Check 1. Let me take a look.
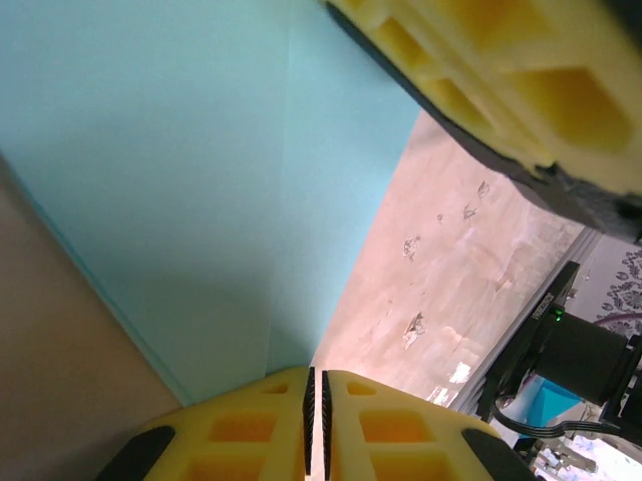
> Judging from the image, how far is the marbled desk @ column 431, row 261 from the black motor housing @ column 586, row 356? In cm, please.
27.1
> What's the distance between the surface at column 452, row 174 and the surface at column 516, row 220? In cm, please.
9.2
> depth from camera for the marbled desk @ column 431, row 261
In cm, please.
13.1
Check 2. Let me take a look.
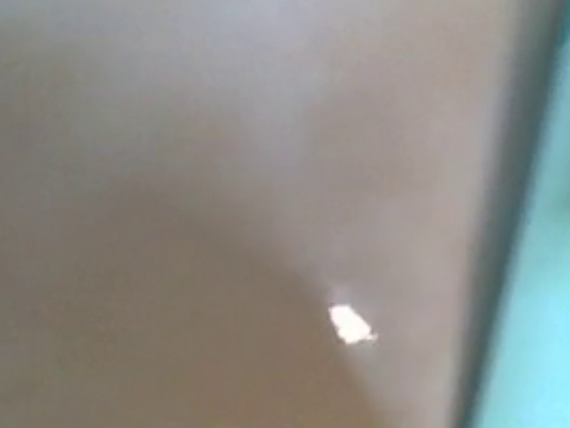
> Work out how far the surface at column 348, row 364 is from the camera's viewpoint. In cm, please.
7.9
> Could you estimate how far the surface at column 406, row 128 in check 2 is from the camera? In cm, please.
7.4
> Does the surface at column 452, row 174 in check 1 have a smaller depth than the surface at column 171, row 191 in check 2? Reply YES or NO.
NO
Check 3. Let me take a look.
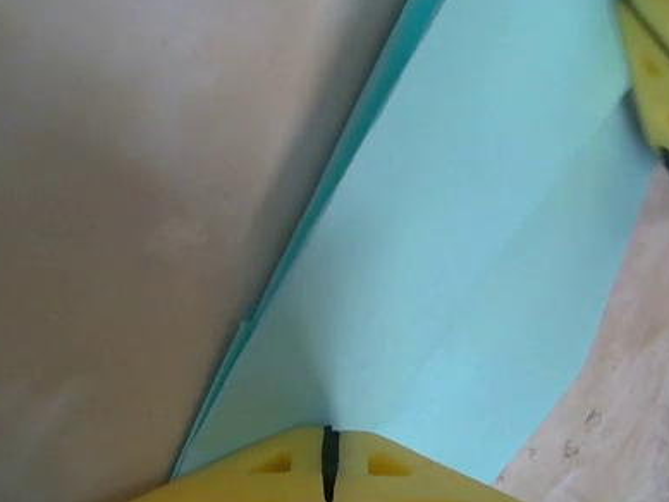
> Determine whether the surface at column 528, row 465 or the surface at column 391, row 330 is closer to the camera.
surface at column 391, row 330
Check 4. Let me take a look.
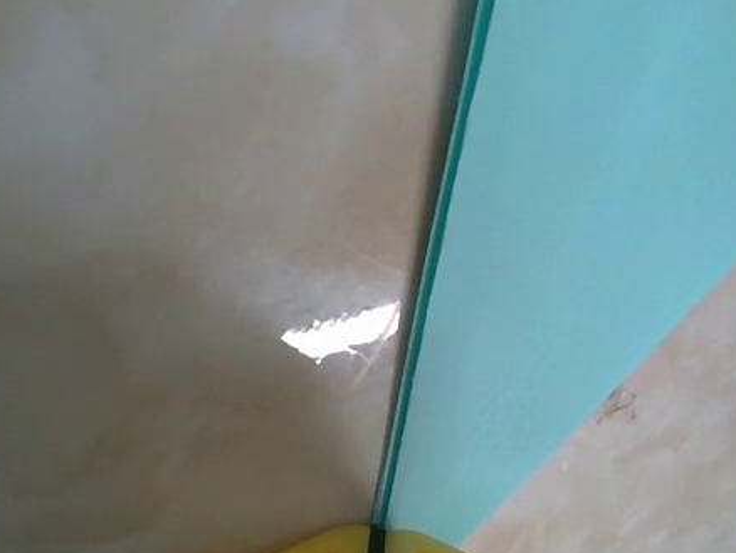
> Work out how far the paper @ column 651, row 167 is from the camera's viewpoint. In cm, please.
9.9
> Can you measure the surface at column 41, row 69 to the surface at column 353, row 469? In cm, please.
5.8
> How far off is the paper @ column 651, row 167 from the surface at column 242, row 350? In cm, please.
6.6
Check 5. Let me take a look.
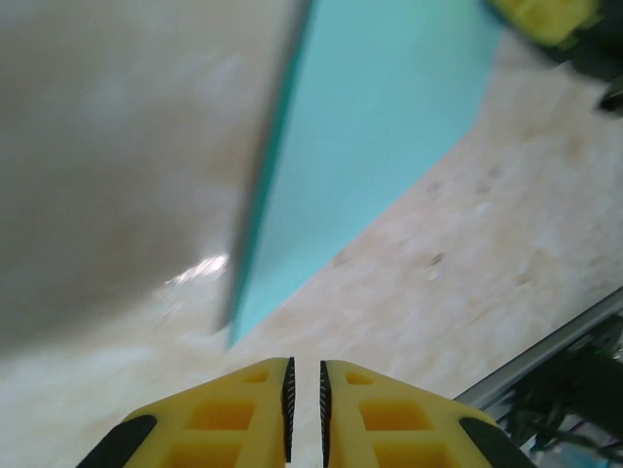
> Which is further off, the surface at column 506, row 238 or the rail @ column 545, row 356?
rail @ column 545, row 356
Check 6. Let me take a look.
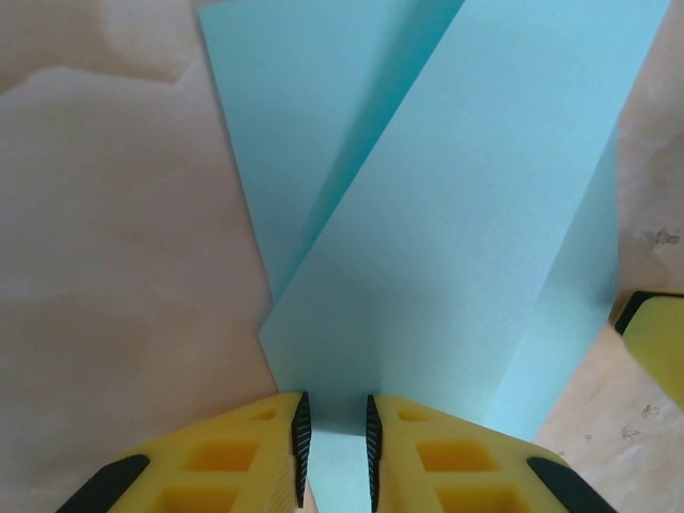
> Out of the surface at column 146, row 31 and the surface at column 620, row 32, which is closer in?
surface at column 146, row 31
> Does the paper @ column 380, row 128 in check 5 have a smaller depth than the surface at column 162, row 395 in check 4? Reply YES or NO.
NO
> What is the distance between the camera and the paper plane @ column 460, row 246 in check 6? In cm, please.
9.5
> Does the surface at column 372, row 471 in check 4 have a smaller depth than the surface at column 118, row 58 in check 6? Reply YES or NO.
NO
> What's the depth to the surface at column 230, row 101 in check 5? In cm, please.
10.7
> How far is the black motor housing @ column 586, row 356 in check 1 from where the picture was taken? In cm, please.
31.4
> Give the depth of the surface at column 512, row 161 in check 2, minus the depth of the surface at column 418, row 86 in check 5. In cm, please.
-6.5
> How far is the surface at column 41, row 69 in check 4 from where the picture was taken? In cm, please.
5.8
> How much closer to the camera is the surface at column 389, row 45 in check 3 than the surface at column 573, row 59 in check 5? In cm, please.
5.4
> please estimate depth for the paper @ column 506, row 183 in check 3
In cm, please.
10.2
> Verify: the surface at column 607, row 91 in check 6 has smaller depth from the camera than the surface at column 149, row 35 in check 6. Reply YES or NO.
NO
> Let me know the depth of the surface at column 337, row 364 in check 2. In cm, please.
7.9
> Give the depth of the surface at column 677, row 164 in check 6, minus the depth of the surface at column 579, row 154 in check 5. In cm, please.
-12.6
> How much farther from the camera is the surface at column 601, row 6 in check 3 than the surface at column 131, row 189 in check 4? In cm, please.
3.6
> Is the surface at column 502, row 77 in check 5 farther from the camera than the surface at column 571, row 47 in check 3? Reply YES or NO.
YES
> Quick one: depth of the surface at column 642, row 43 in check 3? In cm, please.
10.5
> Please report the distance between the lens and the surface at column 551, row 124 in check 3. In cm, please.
10.4
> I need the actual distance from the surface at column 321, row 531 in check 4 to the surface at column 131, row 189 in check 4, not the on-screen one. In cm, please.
5.1
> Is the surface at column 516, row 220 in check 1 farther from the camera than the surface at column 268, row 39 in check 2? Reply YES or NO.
YES
